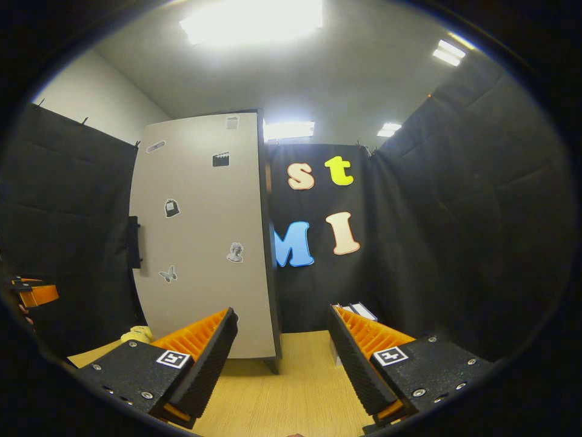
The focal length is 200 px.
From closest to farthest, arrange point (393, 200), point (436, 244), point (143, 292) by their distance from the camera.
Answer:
point (143, 292) → point (436, 244) → point (393, 200)

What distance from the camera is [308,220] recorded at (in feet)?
3.777

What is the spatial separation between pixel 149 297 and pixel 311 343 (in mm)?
642

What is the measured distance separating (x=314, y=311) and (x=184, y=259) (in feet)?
2.730

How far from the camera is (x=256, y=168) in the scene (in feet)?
1.480

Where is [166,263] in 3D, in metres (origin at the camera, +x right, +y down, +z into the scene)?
(-0.279, 0.113, 0.358)

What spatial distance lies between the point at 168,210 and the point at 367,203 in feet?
3.681

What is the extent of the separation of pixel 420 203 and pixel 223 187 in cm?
88.7

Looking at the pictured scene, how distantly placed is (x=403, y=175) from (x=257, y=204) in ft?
2.957

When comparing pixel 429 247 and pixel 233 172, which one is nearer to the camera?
pixel 233 172

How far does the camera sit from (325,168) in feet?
4.296

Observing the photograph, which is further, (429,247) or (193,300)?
(429,247)

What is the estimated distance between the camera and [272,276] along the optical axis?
0.422 m

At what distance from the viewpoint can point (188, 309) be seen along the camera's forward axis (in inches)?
13.88

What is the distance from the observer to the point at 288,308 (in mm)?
960

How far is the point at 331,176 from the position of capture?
4.199ft

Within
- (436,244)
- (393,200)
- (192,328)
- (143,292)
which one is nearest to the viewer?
(192,328)

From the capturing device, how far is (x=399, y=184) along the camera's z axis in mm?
977

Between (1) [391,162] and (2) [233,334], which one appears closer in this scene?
(2) [233,334]

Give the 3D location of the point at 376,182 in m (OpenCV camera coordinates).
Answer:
(0.572, -0.268, 1.179)

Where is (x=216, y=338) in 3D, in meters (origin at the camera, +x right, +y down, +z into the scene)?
(-0.043, 0.082, 0.088)

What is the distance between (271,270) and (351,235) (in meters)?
0.785

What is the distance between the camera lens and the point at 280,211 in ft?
3.832
